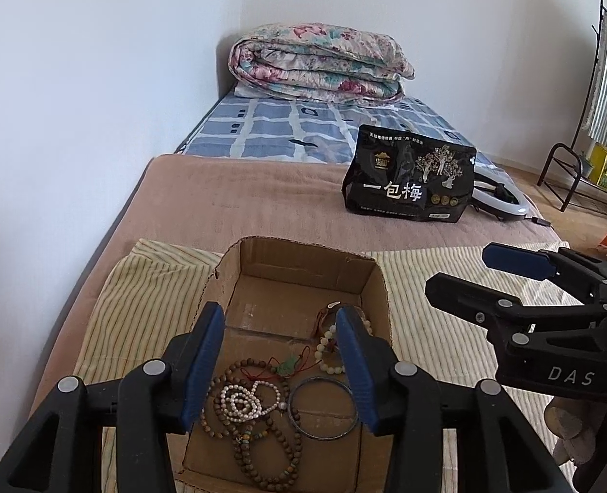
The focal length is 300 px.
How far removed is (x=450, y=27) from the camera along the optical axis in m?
1.20

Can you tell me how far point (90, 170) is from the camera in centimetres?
33.9

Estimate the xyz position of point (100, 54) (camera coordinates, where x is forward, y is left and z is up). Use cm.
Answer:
(28.7, 28.6, 27.7)

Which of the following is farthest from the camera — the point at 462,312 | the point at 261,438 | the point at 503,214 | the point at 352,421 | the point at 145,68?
the point at 503,214

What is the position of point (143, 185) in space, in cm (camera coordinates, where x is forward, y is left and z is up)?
(48.3, 29.1, 11.0)

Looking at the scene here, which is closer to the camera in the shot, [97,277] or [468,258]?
[97,277]

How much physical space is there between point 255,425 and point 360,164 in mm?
393

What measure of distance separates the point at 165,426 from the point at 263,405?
20.9 centimetres

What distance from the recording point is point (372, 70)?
3.308ft

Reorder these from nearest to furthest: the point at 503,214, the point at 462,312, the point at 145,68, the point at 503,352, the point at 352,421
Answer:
the point at 503,352
the point at 462,312
the point at 352,421
the point at 145,68
the point at 503,214

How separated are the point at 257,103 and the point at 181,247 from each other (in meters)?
0.82

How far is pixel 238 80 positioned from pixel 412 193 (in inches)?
36.71

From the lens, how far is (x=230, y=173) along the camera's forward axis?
0.56m

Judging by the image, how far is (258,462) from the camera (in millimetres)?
206

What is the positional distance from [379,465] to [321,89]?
1181mm

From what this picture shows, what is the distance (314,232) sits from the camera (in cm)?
45.8

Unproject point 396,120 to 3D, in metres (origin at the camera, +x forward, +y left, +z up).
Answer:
(1.032, -0.362, 0.472)

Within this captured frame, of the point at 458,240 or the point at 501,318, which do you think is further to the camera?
the point at 458,240

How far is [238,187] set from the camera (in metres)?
0.52

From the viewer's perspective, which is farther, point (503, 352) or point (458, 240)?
point (458, 240)

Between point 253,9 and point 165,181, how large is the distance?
1.27 m

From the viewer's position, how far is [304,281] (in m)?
0.36

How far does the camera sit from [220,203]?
483 millimetres
